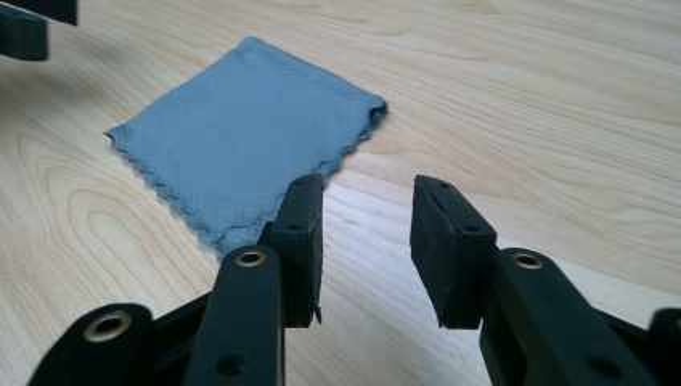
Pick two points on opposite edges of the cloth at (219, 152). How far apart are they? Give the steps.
Physical size ≈ 12.2 cm
Edge pixels: (166, 199), (318, 67)
Size in pixels = √((318 − 166)² + (199 − 67)²) = 201 px
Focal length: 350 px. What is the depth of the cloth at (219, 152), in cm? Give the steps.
Distance from the camera = focal length × physical size / size in pixels = 350 × 12.2 / 201 = 21.2 cm
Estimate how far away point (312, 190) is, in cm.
9.1
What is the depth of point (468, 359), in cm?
12.3
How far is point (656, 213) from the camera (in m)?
0.152
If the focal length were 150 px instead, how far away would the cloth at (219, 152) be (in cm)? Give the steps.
Distance from the camera = focal length × physical size / size in pixels = 150 × 12.2 / 201 = 9.1 cm
